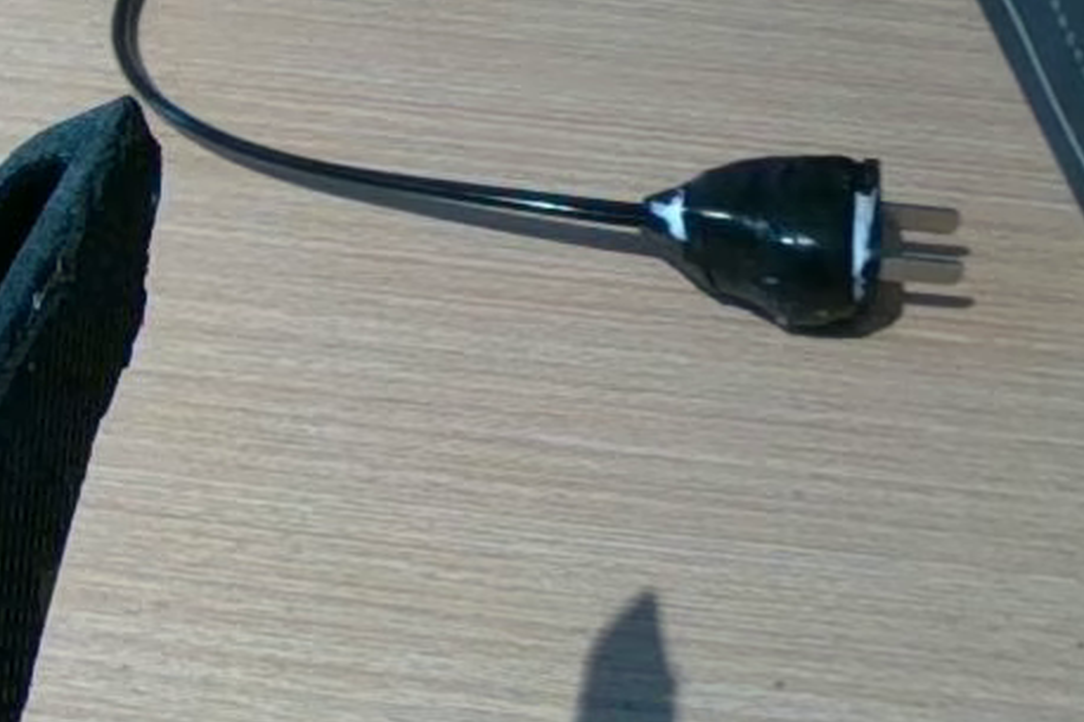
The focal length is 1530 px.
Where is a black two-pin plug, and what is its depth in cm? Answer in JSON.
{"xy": [777, 230], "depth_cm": 28.8}
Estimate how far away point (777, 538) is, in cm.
26.6
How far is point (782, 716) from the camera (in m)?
0.243
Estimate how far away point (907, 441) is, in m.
0.282
